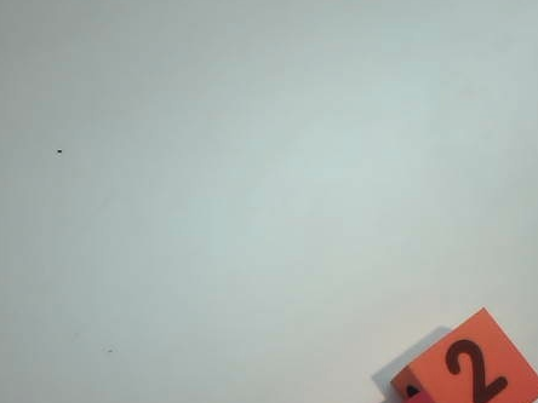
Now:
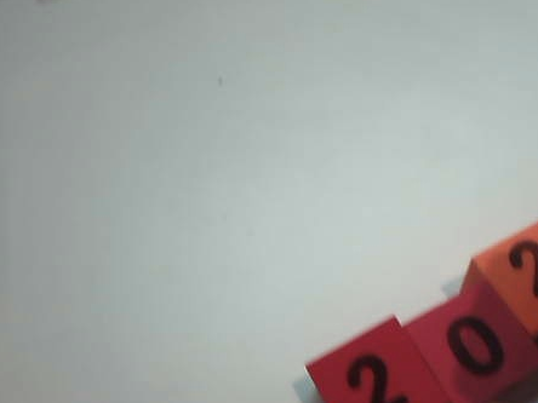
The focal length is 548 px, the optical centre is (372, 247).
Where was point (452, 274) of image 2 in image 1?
[382, 360]
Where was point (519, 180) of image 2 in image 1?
[444, 245]
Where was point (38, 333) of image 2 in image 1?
out of view
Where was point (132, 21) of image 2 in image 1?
out of view
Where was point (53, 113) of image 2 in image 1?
out of view
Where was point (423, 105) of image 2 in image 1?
[337, 160]
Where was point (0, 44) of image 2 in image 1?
out of view
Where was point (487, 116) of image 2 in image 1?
[406, 171]
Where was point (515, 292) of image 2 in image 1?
out of view
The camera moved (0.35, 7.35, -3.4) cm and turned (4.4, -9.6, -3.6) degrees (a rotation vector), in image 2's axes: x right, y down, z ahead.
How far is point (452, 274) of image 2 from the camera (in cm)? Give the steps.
Same point in image 1: (382, 360)
Lens distortion: small
Without the rotation = (382, 360) rotated by (-4.4, 9.6, 3.6) degrees = (467, 410)
Parallax in y = 410 - 274 = 136 px
Pixels from centre = 410 - 247 = 163 px
Depth = (focal length * move down - pixels from centre * move ahead) / parallax = (548 * 7.35 - 163 * (-3.4)) / 136 = (4027.8 - (-554.2)) / 136 = 4582 / 136 = 33.7 cm
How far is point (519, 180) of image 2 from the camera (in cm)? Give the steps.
Same point in image 1: (444, 245)
Lens distortion: small
Without the rotation = (444, 245) rotated by (-4.4, 9.6, 3.6) degrees = (539, 296)
Parallax in y = 296 - 180 = 116 px
Pixels from centre = 296 - 247 = 49 px
Depth = (focal length * move down - pixels from centre * move ahead) / parallax = (548 * 7.35 - 49 * (-3.4)) / 116 = (4027.8 - (-166.6)) / 116 = 4194.4 / 116 = 36.2 cm
